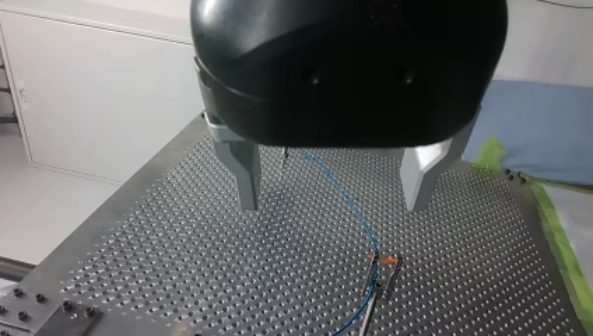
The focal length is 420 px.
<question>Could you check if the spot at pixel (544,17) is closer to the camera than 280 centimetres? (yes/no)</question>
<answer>Yes.</answer>
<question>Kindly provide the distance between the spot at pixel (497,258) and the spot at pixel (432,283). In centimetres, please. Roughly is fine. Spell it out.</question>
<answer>Sixteen centimetres.</answer>
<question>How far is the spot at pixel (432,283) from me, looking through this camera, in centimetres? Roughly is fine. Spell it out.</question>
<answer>Sixty-seven centimetres.</answer>
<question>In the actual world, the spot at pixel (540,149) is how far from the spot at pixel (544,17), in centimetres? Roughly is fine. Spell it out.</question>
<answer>Fifty centimetres.</answer>
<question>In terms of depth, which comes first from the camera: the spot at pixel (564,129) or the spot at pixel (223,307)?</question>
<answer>The spot at pixel (223,307).</answer>
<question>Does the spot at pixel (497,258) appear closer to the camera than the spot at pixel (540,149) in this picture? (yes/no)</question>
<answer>Yes.</answer>
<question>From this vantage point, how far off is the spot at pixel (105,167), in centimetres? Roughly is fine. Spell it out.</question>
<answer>One hundred eighty-eight centimetres.</answer>
